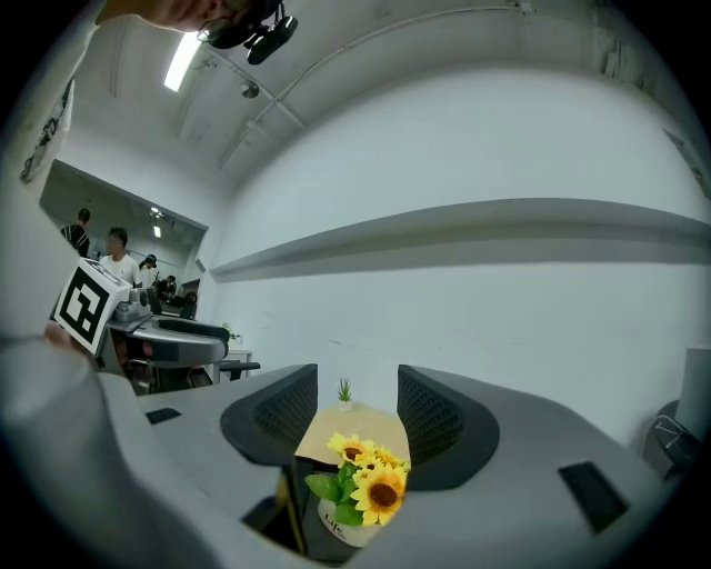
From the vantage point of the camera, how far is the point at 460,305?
53.4 centimetres

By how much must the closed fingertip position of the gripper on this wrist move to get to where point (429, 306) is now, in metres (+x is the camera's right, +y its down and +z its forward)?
(0.291, 0.034, 0.486)

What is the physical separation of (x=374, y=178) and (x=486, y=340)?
786mm

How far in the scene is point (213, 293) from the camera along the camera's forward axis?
2.054 m

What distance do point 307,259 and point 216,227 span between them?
7.684 feet

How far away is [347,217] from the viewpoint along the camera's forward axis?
70.8cm

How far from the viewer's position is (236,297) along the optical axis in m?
1.531

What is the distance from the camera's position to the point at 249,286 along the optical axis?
1400 mm

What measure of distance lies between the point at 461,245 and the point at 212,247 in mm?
3038

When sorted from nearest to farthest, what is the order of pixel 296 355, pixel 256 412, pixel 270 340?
pixel 256 412 < pixel 296 355 < pixel 270 340

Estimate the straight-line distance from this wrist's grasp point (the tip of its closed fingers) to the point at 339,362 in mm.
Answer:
702

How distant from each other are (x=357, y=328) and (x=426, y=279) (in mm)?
358

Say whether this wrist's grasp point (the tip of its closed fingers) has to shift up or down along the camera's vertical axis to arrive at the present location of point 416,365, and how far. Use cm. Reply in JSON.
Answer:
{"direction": "down", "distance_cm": 25.0}

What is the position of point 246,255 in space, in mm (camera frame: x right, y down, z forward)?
(-887, -230, 1241)

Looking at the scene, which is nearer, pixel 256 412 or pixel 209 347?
pixel 256 412

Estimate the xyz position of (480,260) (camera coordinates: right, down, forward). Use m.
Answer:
(0.465, -0.081, 0.526)

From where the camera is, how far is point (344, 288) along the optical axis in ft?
2.686

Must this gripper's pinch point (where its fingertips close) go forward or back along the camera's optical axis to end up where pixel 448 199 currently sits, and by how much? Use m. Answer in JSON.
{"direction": "forward", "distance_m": 0.377}

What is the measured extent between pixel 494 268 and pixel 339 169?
914 millimetres

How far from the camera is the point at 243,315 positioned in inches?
52.96

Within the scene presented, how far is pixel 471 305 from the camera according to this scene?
20.20 inches

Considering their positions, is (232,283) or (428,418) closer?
(428,418)

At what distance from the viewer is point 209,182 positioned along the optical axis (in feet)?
6.705

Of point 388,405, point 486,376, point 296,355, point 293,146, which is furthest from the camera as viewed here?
point 293,146

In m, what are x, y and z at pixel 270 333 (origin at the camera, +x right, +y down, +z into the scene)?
(-0.570, 0.352, 1.059)

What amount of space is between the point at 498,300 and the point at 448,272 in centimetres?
20.4

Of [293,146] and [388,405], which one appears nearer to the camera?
[388,405]
